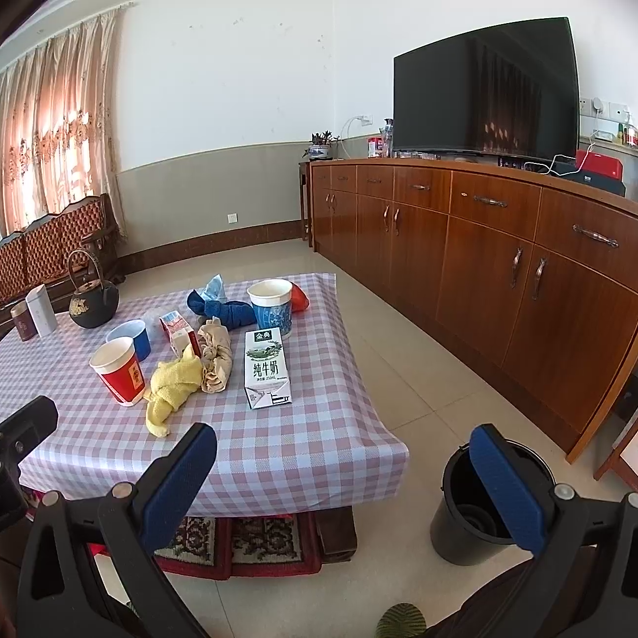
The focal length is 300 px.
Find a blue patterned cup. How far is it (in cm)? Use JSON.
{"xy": [270, 295], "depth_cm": 47.8}
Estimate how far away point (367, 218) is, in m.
1.565
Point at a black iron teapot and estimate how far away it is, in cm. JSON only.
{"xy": [95, 300], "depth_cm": 52.0}
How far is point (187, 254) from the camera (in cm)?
251.1
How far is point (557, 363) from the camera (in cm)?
73.8
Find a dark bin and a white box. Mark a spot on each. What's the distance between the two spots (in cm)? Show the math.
Dark bin: pixel (468, 530), depth ≈ 39.3 cm
White box: pixel (267, 384), depth ≈ 34.2 cm
Difference in the image plane ≈ 39.8 cm
Depth difference = 39.3 − 34.2 = 5.1 cm
Total distance = √(difference in the image plane² + depth difference²) = √(39.8² + 5.1²) = 40.1 cm
